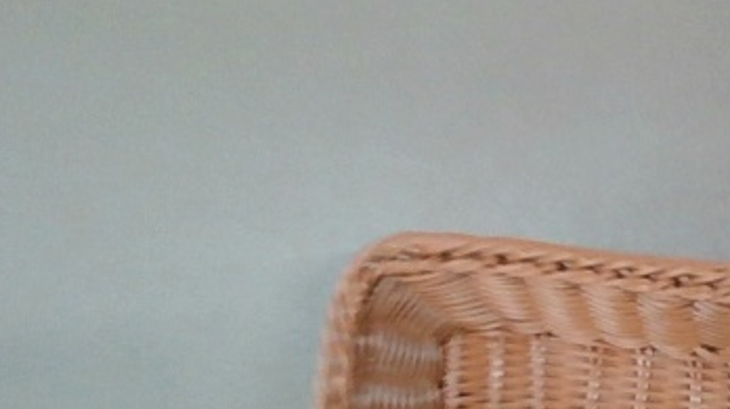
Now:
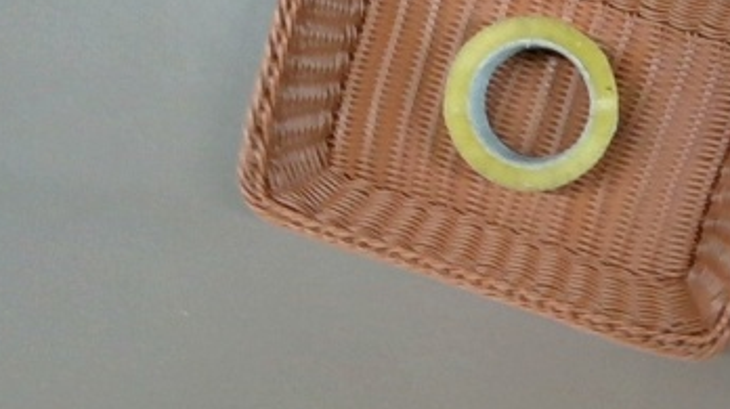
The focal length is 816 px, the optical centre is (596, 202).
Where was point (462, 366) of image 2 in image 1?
out of view
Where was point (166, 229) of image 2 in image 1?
out of view
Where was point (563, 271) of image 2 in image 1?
out of view
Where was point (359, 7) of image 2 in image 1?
out of view
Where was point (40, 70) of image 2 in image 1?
out of view
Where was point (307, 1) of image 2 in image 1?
out of view
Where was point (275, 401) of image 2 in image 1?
out of view
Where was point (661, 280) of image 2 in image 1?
out of view
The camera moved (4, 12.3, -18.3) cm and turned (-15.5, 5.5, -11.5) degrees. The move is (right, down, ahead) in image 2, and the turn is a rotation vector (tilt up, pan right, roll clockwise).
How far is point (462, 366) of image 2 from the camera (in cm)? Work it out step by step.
Match in image 1: out of view, so can't triangulate
Estimated depth ≈ 60.1 cm
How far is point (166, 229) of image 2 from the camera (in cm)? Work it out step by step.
Match in image 1: out of view, so can't triangulate
Estimated depth ≈ 59.4 cm
